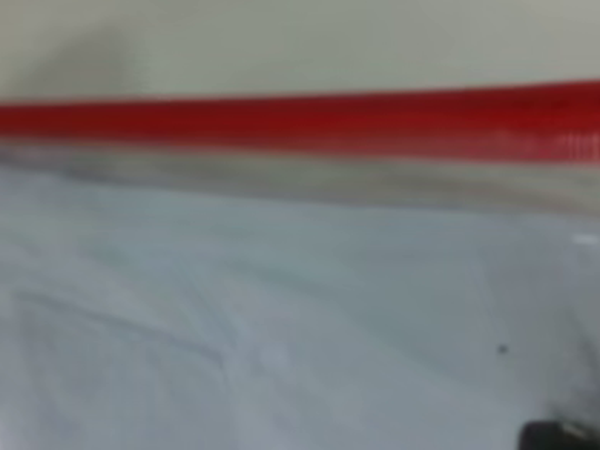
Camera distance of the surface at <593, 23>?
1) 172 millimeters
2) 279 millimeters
2
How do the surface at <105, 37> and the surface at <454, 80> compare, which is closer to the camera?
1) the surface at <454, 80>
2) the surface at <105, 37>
1
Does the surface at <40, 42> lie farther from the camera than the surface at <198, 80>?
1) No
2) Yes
2
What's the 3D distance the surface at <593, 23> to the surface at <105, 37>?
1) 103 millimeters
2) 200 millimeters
2
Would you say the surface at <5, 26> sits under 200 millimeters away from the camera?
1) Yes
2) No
2
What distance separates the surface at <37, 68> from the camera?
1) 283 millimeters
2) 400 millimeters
2
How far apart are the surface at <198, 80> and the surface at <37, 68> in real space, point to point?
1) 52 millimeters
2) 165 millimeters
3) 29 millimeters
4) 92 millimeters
4
